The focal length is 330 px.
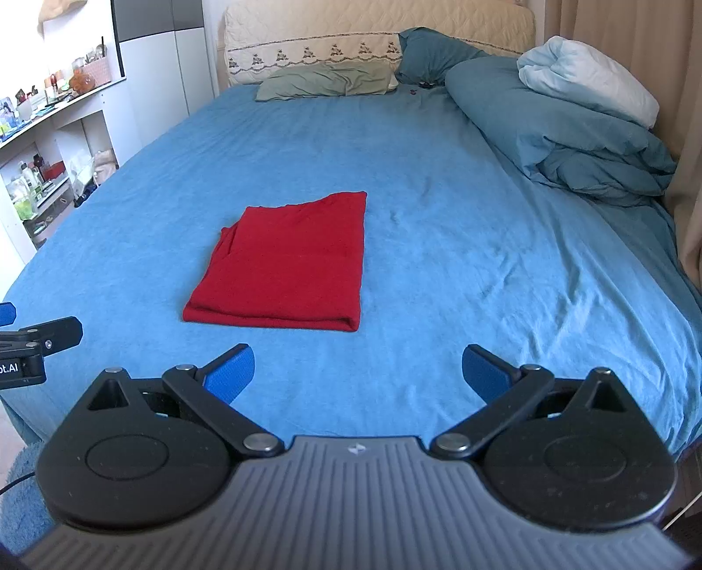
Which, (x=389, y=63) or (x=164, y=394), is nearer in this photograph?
(x=164, y=394)

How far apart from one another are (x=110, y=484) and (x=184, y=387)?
40 millimetres

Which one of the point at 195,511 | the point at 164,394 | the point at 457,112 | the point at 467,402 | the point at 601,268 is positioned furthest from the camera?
the point at 457,112

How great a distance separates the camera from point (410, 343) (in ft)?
1.311

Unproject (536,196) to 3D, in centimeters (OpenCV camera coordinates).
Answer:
(40.3, -19.3, 62.9)

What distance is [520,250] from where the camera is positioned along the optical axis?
531mm

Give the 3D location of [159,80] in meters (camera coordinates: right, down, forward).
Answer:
(-0.999, -1.033, 1.195)

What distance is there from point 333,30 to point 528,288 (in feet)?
5.686

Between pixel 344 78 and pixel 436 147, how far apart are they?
0.855 meters

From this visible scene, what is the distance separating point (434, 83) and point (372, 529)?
5.884 ft

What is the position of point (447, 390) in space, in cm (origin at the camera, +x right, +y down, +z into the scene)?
(10.4, 12.1, 34.4)

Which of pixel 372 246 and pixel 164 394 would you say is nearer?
pixel 164 394

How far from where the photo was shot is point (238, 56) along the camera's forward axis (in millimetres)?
1493

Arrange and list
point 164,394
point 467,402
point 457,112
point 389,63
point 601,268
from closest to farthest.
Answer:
point 164,394
point 467,402
point 601,268
point 457,112
point 389,63

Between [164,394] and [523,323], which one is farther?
[523,323]

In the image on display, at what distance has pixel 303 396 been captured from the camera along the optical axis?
0.344m

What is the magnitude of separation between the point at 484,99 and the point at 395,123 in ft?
1.010

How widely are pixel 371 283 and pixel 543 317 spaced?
261 millimetres

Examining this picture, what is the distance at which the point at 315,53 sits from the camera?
147.0cm

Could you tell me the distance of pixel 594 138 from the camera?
576 mm

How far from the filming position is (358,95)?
4.401 ft

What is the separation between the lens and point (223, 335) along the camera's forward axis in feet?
1.347

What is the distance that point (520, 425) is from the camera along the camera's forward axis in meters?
0.060
